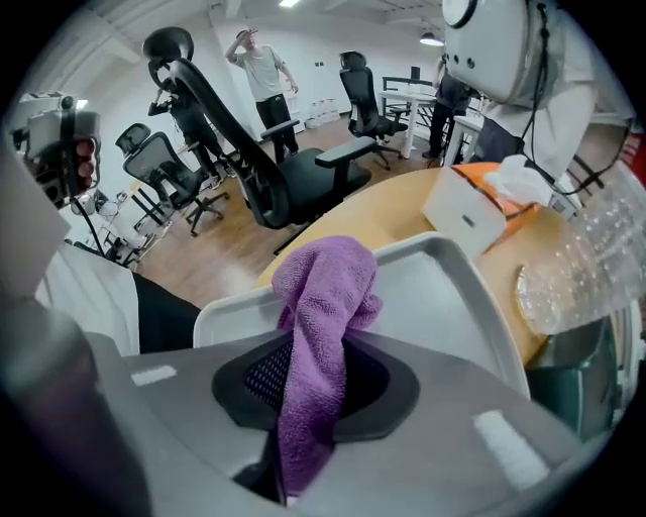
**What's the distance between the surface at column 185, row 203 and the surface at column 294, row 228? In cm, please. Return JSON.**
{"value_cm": 113.0}

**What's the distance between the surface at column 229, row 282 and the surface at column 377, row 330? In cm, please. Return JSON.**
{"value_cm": 118.0}

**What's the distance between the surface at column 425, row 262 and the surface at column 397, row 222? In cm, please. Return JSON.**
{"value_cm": 7.1}

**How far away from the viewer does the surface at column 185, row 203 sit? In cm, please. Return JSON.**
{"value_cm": 113.3}

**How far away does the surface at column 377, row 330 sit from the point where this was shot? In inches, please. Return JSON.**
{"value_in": 4.4}

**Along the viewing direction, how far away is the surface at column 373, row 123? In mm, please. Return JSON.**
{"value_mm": 1130}

